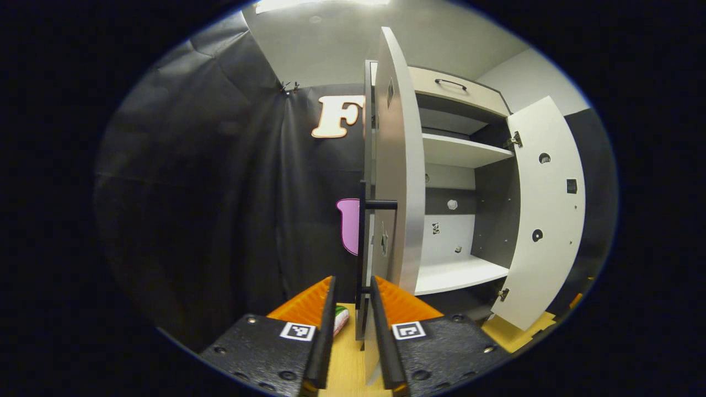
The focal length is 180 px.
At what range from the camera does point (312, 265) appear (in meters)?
0.808

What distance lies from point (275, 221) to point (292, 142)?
467mm

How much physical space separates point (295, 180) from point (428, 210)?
0.622 meters

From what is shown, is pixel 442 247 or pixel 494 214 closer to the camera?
pixel 494 214

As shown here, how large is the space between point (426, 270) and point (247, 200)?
0.704 metres

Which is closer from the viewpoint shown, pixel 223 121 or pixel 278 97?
pixel 223 121

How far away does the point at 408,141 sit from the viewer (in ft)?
0.408

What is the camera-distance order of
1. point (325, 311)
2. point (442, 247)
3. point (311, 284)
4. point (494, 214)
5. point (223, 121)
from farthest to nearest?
point (311, 284) > point (442, 247) > point (494, 214) > point (223, 121) > point (325, 311)

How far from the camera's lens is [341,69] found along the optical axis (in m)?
0.980

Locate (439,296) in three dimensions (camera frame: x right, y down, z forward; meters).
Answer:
(0.386, 0.481, 0.617)

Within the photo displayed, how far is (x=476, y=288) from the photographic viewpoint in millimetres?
538

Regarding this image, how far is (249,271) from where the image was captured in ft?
1.806

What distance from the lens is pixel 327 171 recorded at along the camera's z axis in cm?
81.7

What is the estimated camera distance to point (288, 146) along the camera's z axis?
0.828 meters

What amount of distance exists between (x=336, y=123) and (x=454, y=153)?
0.594 metres

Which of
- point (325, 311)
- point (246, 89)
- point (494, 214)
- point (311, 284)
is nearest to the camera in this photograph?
point (325, 311)

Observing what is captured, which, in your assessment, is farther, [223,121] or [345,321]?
[345,321]

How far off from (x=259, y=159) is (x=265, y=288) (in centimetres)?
65.2

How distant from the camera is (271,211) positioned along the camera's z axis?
77.3cm

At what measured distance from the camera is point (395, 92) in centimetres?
14.4

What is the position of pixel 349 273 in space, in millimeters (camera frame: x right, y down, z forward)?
(-19, 404, 808)

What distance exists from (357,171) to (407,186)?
703 millimetres

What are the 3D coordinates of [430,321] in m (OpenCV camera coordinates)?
(0.037, 0.066, 0.060)
